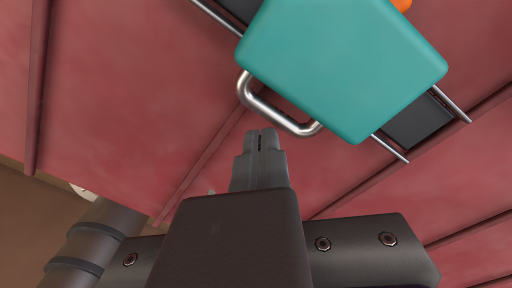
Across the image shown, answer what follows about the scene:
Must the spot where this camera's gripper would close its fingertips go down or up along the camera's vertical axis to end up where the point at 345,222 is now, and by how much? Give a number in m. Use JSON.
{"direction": "down", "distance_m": 0.024}

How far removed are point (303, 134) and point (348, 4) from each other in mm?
84

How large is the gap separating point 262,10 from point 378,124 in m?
0.083

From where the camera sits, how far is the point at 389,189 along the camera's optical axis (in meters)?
0.246

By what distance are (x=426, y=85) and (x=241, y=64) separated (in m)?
0.090

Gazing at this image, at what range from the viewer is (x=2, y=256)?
103.7 centimetres

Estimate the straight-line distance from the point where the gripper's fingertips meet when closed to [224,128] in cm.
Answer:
6.0

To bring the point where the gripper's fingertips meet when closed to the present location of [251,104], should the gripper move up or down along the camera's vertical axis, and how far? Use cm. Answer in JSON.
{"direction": "up", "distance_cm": 2.7}

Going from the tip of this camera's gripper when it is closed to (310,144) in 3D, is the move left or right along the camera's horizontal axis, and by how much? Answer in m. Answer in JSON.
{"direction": "right", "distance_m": 0.049}

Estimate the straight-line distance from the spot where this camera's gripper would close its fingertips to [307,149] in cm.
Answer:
7.9

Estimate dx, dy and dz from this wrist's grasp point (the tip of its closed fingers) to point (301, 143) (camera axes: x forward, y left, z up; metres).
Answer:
(0.060, -0.040, 0.001)

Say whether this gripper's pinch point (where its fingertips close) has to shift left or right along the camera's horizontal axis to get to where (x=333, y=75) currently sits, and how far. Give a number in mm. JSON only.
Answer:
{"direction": "right", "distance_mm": 32}

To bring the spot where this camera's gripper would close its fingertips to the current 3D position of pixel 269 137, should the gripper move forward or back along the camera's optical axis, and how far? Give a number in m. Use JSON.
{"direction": "back", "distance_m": 0.021}

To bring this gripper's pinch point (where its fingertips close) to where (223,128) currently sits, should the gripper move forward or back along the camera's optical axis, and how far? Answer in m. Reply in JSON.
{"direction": "forward", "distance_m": 0.046}

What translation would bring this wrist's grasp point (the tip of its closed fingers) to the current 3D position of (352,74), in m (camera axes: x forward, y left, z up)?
(-0.053, -0.041, 0.034)

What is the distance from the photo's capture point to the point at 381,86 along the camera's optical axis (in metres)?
0.107

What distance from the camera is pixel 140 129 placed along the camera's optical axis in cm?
22.1

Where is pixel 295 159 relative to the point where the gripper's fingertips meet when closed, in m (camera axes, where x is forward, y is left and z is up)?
(0.072, -0.036, -0.016)

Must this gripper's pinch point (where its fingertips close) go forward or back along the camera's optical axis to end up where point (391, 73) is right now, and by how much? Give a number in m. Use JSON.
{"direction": "back", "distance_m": 0.055}

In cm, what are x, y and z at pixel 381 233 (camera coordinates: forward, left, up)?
(6.3, -3.6, -2.6)
